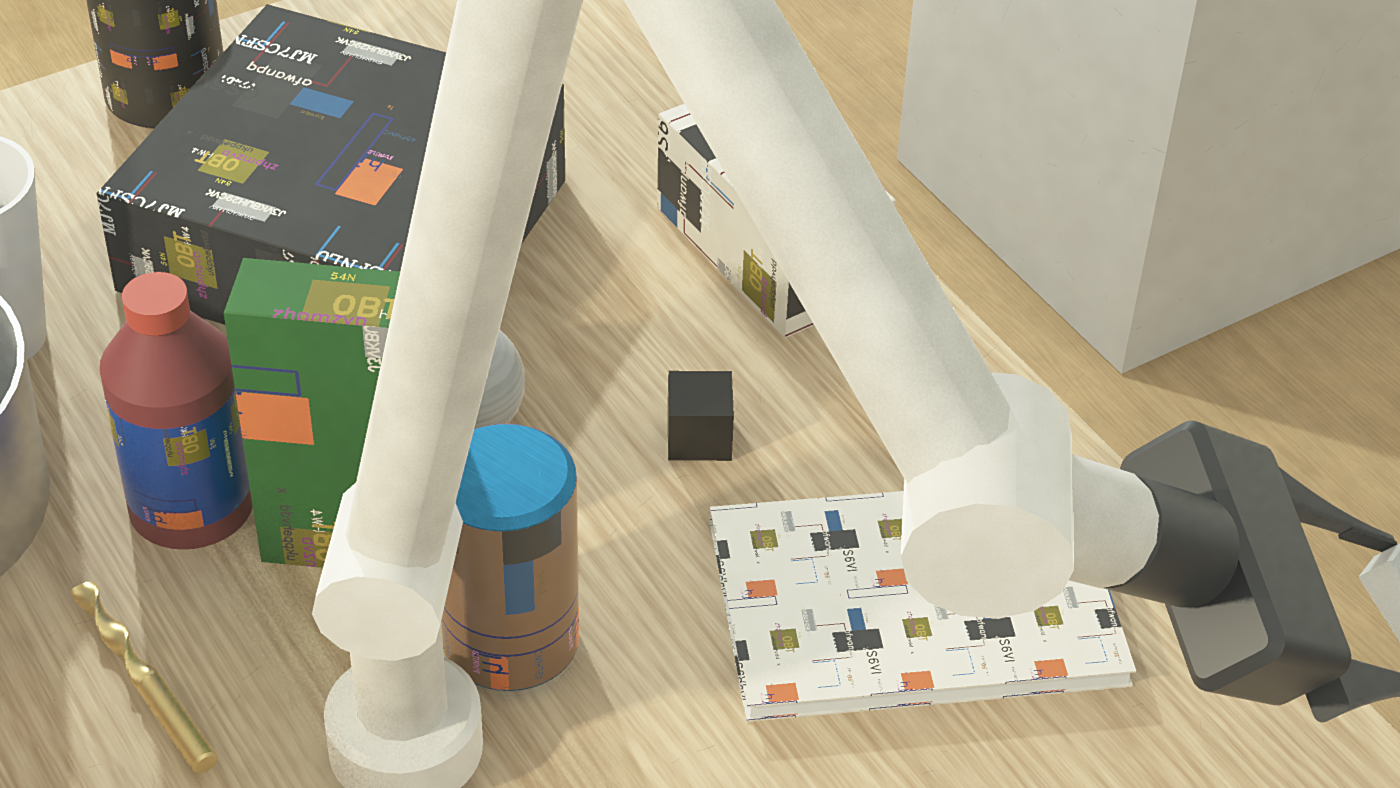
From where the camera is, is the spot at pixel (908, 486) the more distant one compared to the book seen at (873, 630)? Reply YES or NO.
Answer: NO
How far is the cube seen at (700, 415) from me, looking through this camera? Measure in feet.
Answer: 4.2
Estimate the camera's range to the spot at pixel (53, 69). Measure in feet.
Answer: 9.9
